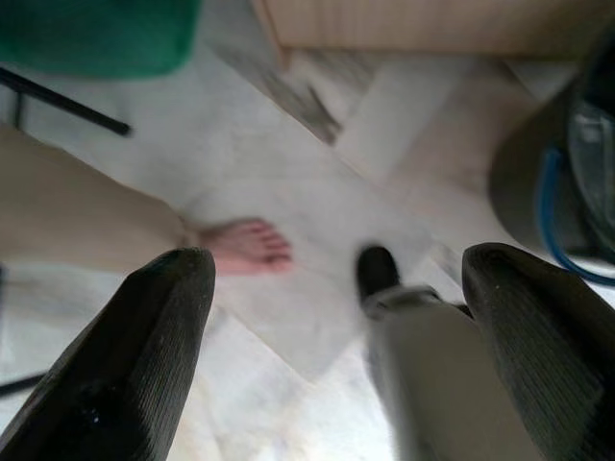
> What's the as-the-crow-flies distance from the spot at pixel (309, 227) to the spot at pixel (350, 309)? Measure in inches. Answer in JSON.
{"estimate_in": 6.0}
> For the log: distance between the spot at pixel (216, 336) and the spot at pixel (268, 80)? Measure in inches. Answer in JSON.
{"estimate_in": 17.8}
> At what distance from the camera does the spot at pixel (268, 80) appear? Measure in inches. Answer in JSON.
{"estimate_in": 26.5}
> What is the depth value of the spot at pixel (350, 309)? Measure in inches. Answer in JSON.
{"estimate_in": 25.3}
